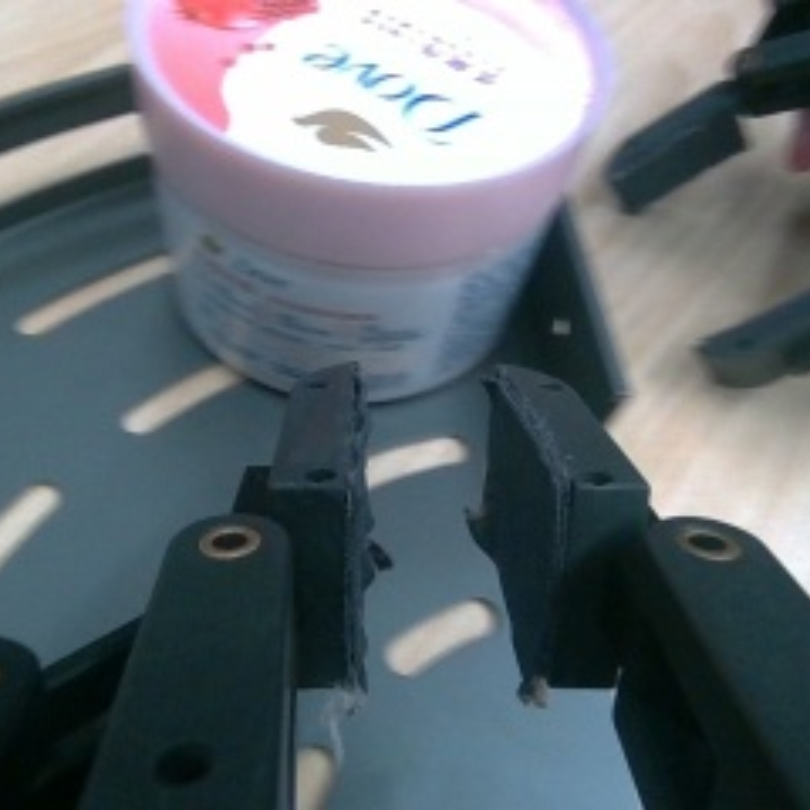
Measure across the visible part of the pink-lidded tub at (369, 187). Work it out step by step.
Actual size ≈ 8.1 cm
Opposite edges: (160, 200), (558, 200)
Size in pixels = 558 - 160 = 398 px
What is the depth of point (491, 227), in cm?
13.8
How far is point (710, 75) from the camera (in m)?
0.284
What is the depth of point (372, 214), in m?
0.128
